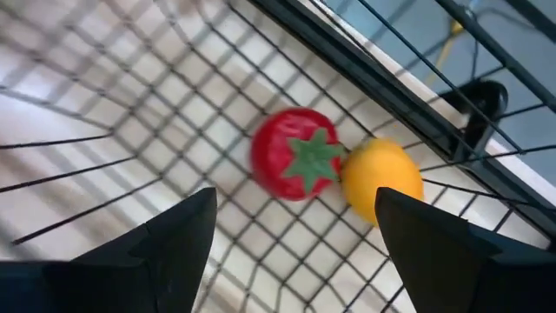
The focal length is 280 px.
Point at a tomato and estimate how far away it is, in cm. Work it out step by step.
Position in the image: (296, 147)
Endpoints: (253, 171), (337, 137)
Size in the image = sqrt((337 - 253)^2 + (171 - 137)^2) = 91 px
True size: about 6.4 cm
Distance = focal length * true size / size in the image = 280 * 6.4 / 91 = 19.7 cm
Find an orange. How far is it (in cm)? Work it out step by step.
Position in the image: (379, 165)
Endpoints: (346, 199), (411, 161)
Size in the image = sqrt((411 - 346)^2 + (199 - 161)^2) = 75 px
True size: about 5.7 cm
Distance = focal length * true size / size in the image = 280 * 5.7 / 75 = 21.3 cm
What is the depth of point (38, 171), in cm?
23.6
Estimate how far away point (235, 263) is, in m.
0.25
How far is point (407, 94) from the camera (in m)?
0.24
